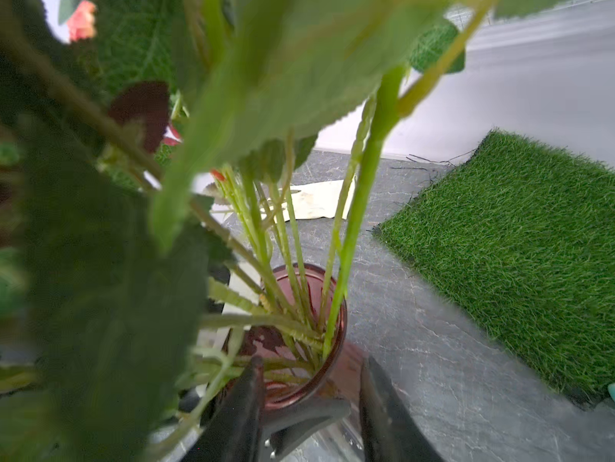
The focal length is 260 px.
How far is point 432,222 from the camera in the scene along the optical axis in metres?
0.44

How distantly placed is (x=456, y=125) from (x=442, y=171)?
0.281ft

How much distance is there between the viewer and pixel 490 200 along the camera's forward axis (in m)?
0.41

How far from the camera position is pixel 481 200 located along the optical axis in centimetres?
42.1

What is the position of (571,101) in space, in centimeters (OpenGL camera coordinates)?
(38.8, 17.7, -37.6)

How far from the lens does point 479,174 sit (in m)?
0.46

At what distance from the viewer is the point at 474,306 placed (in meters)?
0.34

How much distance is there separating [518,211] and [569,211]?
5.5 centimetres

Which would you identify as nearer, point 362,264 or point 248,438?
point 248,438

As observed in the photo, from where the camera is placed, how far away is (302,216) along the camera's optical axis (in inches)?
23.74

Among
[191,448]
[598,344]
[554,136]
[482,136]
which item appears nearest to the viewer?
[191,448]

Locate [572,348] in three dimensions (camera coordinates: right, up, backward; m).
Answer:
(0.275, -0.114, -0.270)

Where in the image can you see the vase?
[340, 320]

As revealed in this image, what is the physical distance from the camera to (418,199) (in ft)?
1.60

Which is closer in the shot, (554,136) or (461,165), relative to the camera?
(554,136)

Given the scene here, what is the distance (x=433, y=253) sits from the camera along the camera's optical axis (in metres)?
0.41

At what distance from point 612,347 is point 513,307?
8.0 cm

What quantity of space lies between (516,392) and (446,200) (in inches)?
10.99
